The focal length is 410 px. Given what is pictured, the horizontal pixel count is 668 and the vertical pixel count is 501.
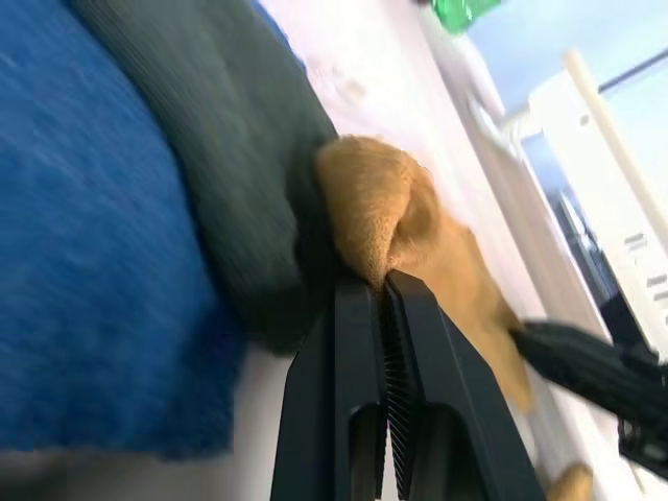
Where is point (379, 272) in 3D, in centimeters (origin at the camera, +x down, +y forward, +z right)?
(0.4, 9.0, 0.9)

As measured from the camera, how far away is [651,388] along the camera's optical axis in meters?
0.189

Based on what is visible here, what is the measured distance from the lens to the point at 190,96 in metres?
0.089

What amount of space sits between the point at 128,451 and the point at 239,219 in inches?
1.89

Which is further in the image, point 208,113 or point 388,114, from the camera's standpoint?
point 388,114

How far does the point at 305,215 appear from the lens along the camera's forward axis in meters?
0.108

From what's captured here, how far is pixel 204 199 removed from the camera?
0.086 m

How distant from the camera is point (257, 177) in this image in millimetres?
98

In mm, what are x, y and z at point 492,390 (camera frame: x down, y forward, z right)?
(22, 64, 24)

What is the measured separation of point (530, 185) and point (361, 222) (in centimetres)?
52.9

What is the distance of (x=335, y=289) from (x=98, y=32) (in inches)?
2.78

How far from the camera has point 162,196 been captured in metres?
0.080

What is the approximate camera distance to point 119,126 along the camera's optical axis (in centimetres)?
7.7

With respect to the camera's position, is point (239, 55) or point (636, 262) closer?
point (239, 55)

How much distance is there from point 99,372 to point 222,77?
7.3 cm

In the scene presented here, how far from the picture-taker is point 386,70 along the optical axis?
0.306 metres

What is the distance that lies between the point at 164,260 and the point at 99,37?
4.8 centimetres

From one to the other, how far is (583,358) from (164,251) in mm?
209

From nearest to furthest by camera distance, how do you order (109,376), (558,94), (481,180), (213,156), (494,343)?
(109,376)
(213,156)
(494,343)
(481,180)
(558,94)

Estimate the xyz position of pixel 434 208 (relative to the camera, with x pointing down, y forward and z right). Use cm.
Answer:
(-1.4, 12.4, 3.0)

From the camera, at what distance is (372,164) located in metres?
0.101

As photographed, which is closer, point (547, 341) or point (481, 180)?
point (547, 341)

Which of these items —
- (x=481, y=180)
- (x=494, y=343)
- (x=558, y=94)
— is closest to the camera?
(x=494, y=343)
